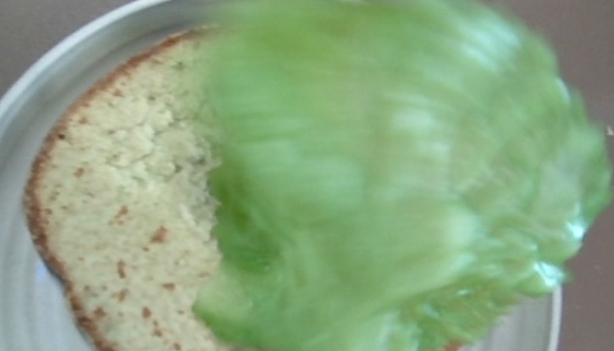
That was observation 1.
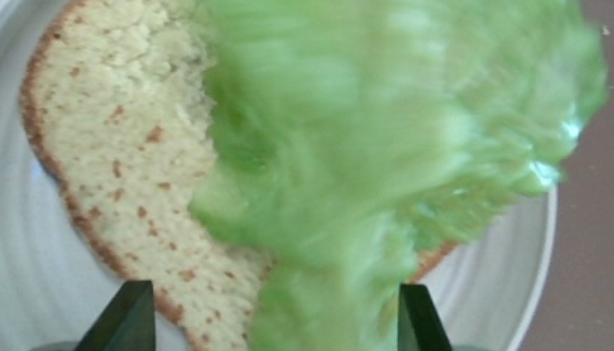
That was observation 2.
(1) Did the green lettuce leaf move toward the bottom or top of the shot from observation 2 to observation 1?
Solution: bottom
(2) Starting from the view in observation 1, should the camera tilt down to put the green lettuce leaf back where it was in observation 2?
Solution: yes
